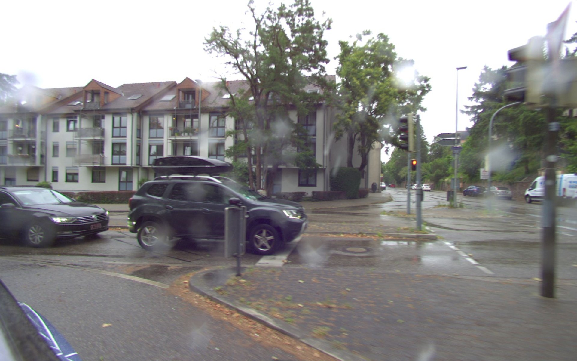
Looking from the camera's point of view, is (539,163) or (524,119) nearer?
(524,119)

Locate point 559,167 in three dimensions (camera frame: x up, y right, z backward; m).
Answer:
(1.13, 26.47, -28.86)

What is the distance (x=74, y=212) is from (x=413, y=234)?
29.5ft

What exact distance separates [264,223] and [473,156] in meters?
50.5

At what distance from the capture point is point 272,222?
6508 mm

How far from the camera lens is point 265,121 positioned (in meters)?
21.4

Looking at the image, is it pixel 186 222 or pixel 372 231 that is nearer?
pixel 186 222

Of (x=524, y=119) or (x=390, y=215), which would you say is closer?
(x=390, y=215)

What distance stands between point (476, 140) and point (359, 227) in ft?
156

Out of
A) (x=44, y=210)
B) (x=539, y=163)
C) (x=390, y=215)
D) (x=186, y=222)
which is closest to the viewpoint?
(x=186, y=222)

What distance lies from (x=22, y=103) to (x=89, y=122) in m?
12.1

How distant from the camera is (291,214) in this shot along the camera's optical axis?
6.52 meters

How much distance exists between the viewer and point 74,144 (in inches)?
1291

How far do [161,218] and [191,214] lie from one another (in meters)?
0.68

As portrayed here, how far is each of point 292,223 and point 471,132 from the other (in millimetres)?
51998

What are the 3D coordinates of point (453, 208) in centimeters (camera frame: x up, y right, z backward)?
(-187, 1111, -1961)

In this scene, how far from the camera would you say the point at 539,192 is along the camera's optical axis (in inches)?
1009

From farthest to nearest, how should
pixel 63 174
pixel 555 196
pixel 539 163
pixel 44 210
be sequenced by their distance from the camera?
pixel 539 163 > pixel 63 174 > pixel 555 196 > pixel 44 210

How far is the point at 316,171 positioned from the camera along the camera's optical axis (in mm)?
24162

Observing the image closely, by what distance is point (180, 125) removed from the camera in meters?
31.1

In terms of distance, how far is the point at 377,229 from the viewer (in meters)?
8.92

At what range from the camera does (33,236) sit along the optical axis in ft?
23.6

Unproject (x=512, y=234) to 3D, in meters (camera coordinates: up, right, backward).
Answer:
(-1.58, 6.71, -8.80)
